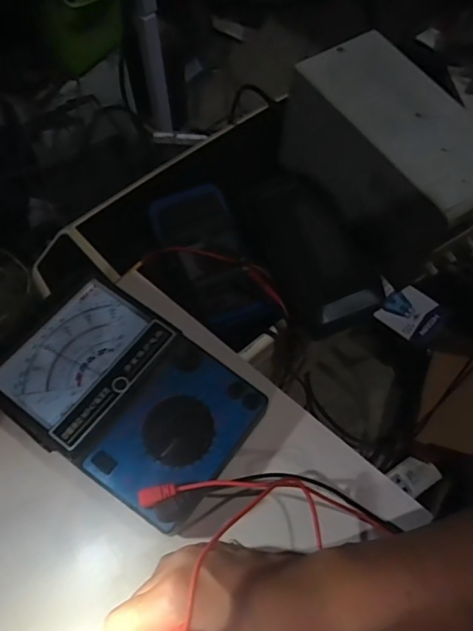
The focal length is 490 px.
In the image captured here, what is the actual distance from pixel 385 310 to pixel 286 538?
0.595m

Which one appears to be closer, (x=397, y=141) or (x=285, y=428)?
(x=285, y=428)

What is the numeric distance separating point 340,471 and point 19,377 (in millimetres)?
231

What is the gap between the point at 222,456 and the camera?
0.307 meters

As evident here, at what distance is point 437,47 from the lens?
1017mm

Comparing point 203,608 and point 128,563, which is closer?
point 203,608

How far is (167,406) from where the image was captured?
0.322 meters

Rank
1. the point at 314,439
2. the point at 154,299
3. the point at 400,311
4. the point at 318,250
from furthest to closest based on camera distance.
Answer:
the point at 400,311 > the point at 318,250 > the point at 154,299 > the point at 314,439

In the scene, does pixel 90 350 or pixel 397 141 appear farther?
pixel 397 141

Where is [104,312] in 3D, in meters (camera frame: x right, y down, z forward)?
(-0.096, -0.001, 0.356)

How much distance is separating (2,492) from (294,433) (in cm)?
20.9

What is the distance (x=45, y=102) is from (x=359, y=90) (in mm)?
583

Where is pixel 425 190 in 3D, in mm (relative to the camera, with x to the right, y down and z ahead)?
(188, -123, 493)

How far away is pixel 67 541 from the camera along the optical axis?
32.0cm

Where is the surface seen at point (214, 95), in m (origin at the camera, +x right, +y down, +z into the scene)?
(-0.056, -0.550, 1.265)

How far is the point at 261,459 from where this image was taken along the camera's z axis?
34.1cm

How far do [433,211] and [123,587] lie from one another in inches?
16.89

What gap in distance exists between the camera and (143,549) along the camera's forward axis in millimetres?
309

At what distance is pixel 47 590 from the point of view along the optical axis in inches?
12.16

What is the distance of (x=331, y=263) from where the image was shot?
1.881 feet

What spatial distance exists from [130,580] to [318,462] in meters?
0.147

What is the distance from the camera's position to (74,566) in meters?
0.314

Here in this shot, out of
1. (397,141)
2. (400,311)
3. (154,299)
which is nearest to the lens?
(154,299)
